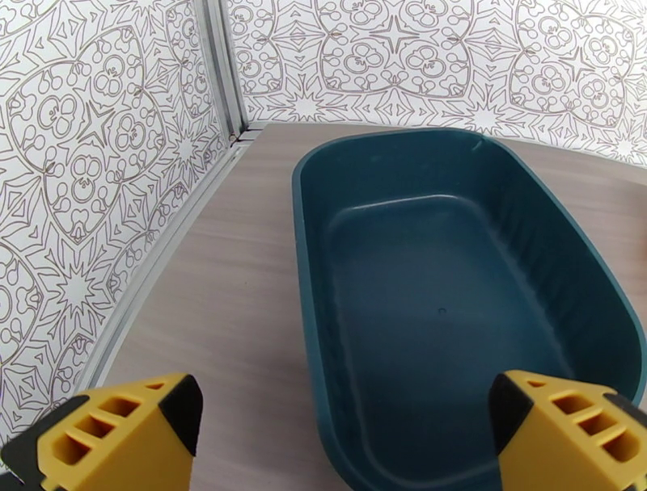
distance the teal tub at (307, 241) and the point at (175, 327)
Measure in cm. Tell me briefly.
About 12.1 centimeters.
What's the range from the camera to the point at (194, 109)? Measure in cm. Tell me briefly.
39.1 centimeters, roughly.
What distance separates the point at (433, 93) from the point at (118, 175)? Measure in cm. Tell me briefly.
My estimate is 38.2 centimeters.
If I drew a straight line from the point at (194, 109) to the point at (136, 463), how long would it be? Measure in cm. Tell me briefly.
Somewhere around 42.6 centimeters.
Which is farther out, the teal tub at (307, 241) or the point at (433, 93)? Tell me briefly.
The point at (433, 93).
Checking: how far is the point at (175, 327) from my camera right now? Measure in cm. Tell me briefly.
Estimated at 21.5 centimeters.
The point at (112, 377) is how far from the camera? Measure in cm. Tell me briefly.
18.4 centimeters from the camera.
